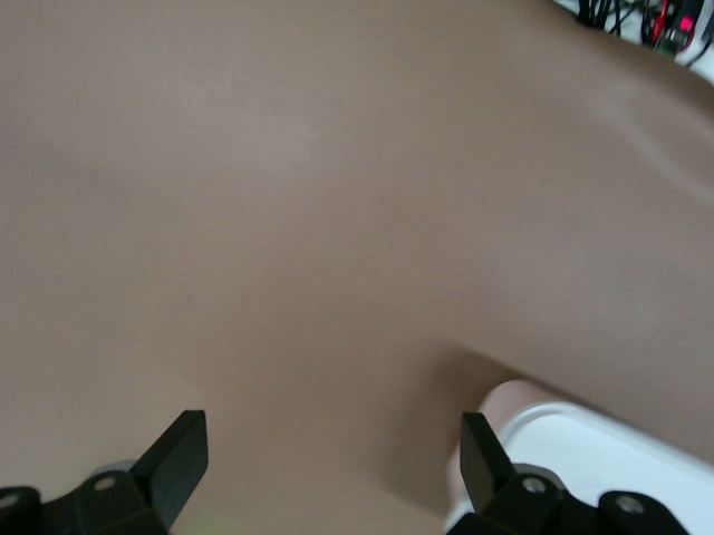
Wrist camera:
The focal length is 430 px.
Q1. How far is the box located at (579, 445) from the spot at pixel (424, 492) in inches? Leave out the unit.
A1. 10.5

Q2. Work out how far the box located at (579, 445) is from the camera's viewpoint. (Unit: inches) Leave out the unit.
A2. 18.8

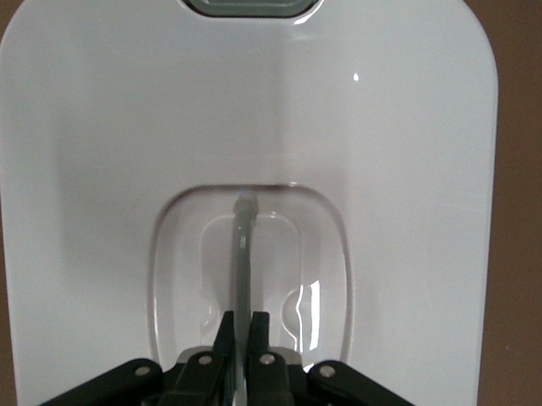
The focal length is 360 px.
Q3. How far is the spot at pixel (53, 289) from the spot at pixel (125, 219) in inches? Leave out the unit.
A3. 1.9

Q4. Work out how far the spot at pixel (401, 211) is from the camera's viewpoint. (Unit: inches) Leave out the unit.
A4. 6.9

